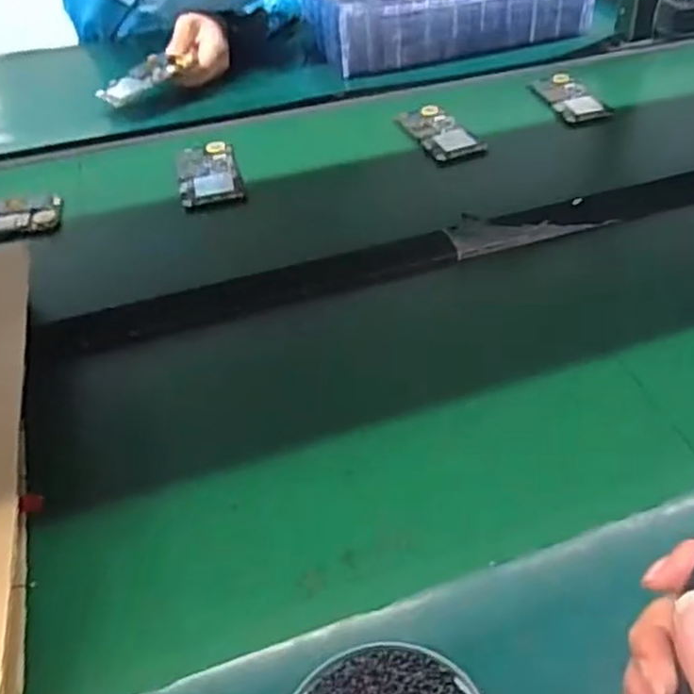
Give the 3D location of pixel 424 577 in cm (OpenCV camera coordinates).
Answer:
(4.9, 14.4, 43.7)

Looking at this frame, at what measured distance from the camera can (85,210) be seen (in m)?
0.742

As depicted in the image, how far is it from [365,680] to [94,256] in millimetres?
505

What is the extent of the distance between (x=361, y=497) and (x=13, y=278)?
32.9 cm

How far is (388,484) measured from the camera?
0.482 m

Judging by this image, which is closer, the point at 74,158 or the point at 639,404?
the point at 639,404

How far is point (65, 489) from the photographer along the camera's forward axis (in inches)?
20.98

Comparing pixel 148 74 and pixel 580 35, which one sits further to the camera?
pixel 580 35

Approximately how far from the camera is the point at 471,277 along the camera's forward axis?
63.1 centimetres

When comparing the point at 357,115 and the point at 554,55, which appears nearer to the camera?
the point at 357,115

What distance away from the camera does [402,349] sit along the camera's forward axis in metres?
0.605

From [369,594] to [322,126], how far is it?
0.584m

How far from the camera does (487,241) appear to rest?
64.9cm

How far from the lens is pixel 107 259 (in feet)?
2.354

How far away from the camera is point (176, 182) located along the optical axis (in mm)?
762

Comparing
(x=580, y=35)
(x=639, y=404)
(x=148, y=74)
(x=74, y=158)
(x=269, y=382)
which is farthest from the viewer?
(x=580, y=35)

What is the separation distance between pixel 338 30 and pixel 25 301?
54.4cm

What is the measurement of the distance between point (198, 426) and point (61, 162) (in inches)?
15.70

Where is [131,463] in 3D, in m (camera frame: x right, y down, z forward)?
(-0.162, 0.088, 0.551)

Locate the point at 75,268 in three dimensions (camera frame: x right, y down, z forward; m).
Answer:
(-0.262, -0.077, 0.703)

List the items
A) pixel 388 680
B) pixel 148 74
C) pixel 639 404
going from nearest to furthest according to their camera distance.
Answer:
pixel 388 680 < pixel 639 404 < pixel 148 74

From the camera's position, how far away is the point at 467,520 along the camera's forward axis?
1.496 feet

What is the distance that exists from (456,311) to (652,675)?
38.1 centimetres
